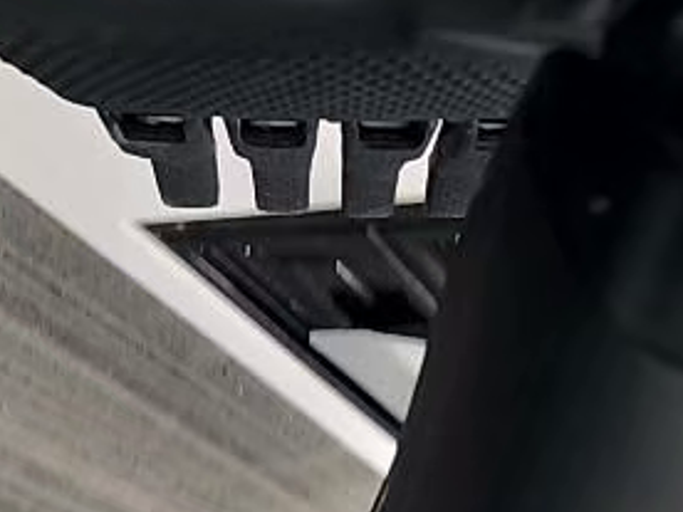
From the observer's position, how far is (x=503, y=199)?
49mm

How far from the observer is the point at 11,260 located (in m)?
0.627

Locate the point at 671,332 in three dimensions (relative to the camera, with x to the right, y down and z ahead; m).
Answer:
(0.018, 0.004, 0.041)

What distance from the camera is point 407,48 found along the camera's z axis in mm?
59

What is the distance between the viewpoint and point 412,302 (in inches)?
19.75

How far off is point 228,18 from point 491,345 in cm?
3.0

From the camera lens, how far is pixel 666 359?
4.1cm

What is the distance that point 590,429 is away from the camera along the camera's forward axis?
0.044 meters

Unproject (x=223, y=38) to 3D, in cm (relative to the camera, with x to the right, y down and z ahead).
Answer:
(-0.9, -1.7, 5.9)

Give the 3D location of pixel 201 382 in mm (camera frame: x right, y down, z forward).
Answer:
(-146, 133, 766)

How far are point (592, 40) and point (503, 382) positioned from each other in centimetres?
2.5

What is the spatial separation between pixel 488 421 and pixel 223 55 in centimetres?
3.8

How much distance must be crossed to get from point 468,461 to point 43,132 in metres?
0.522

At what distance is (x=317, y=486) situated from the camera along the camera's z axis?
34.98 inches

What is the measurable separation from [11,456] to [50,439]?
3.7cm

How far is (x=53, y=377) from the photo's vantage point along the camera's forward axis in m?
0.653

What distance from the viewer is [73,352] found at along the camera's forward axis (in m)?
0.665
